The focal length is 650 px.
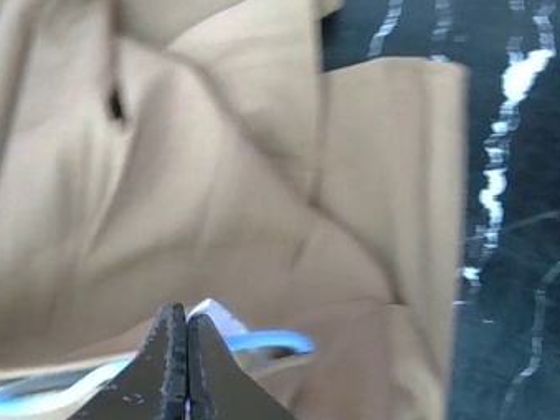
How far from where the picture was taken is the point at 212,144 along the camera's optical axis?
28.7 cm

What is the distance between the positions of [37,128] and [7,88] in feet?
0.091

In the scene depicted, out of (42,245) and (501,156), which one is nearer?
(42,245)

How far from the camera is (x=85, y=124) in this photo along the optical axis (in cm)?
29.2

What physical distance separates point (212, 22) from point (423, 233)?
5.71 inches

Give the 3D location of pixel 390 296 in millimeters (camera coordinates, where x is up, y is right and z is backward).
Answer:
(-40, 50, -307)

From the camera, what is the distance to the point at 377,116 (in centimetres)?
31.7

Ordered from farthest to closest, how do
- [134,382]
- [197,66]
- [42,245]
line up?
[197,66], [42,245], [134,382]

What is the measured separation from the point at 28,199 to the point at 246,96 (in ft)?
0.372

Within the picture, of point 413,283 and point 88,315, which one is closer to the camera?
point 88,315

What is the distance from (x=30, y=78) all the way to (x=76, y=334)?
0.414 feet

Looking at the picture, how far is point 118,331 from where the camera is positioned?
28.6 cm

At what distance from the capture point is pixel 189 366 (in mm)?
107

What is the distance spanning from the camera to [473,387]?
31.7 centimetres

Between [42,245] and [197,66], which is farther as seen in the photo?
[197,66]

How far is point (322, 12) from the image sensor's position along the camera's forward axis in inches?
13.13

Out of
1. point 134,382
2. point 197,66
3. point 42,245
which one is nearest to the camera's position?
point 134,382

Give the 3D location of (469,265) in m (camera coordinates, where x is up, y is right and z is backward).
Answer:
(-0.027, 0.090, -0.322)

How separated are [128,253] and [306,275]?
81 millimetres

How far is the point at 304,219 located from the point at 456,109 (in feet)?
0.302

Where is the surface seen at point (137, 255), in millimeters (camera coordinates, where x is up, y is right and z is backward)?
(-20, -64, -286)

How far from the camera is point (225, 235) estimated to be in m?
0.288

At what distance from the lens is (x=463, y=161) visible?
0.327 meters
